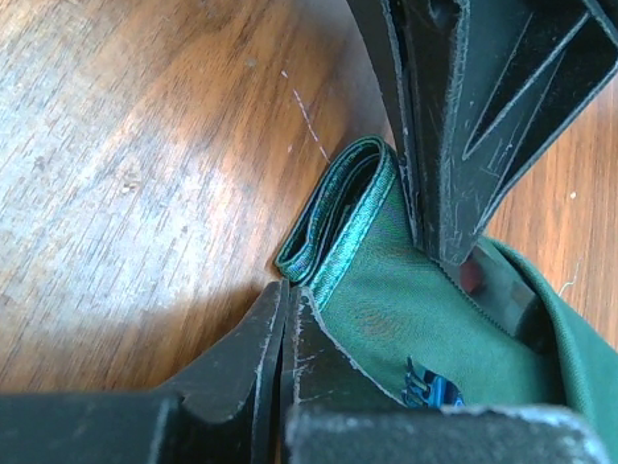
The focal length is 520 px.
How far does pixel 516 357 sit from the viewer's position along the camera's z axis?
0.20 metres

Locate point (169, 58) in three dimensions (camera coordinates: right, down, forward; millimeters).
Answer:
(-38, -48, 141)

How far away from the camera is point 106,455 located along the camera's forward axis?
32mm

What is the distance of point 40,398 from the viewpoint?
0.03 m

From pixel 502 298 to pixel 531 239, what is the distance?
2.62 inches

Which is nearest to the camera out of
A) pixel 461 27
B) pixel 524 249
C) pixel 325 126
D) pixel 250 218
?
pixel 461 27

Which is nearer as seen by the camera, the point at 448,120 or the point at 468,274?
the point at 448,120

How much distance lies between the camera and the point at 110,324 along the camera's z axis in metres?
0.12

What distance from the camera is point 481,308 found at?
19.8 cm

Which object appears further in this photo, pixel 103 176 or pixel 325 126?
pixel 325 126

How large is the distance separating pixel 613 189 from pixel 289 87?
0.876 feet

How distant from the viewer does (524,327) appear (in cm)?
21.0

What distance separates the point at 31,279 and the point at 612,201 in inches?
13.32

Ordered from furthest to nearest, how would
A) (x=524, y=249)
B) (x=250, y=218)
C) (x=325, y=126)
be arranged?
(x=524, y=249) > (x=325, y=126) > (x=250, y=218)

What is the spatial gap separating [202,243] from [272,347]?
2.04 inches

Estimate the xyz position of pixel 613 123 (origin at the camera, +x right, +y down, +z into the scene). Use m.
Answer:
(0.211, -0.075, 0.348)

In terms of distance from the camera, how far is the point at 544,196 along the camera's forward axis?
27.1 centimetres

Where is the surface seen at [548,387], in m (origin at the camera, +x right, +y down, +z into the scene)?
(0.100, 0.065, 0.214)

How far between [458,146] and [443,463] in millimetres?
122

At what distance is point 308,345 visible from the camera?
0.322 ft

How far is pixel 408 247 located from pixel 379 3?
7.9cm

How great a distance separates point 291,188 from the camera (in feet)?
0.54

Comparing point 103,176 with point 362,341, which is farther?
point 362,341
